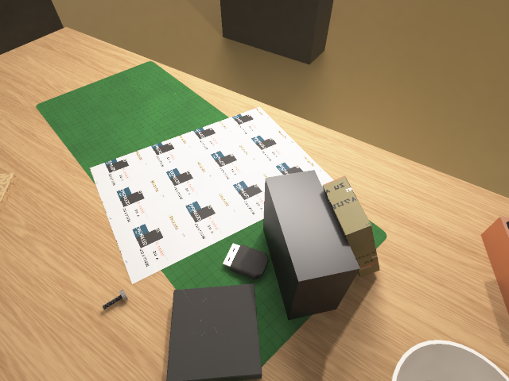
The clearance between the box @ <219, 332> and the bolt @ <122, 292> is 0.05m.
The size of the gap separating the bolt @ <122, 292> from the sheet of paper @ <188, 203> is 0.01m.
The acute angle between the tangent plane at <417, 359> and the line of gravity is 28 degrees.
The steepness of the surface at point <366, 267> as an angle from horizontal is 90 degrees.
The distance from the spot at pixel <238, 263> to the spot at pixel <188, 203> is 0.12m.
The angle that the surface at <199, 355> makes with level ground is 0 degrees.
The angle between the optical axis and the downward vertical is 39 degrees.
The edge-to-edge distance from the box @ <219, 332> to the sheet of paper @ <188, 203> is 0.04m.
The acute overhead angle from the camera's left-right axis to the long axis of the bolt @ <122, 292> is 37 degrees.
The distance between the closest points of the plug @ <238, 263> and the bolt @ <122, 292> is 0.11m.
